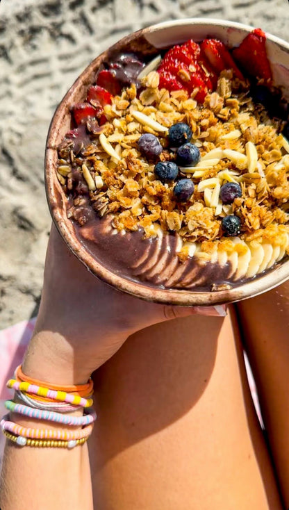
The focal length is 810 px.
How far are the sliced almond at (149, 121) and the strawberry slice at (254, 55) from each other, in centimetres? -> That's roughly 8.0 centimetres.
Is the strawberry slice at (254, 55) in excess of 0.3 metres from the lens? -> Yes.
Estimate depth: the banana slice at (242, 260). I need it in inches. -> That's 19.5 inches.
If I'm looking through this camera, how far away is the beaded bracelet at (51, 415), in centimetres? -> 55.0 centimetres.
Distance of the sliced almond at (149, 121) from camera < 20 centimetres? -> No.
